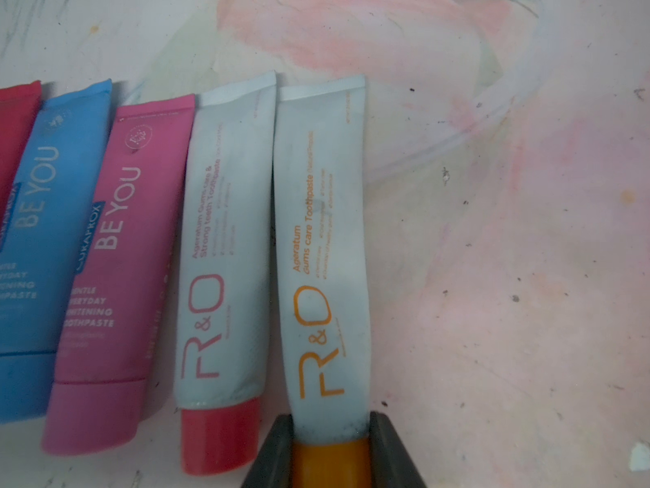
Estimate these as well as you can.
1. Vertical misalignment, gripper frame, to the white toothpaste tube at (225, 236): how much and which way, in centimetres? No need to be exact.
Up: 5 cm
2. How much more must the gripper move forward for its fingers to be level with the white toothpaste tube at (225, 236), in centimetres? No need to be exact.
4 cm
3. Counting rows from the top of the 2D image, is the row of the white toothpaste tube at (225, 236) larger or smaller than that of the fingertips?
Smaller
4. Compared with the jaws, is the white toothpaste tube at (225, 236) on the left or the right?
Left
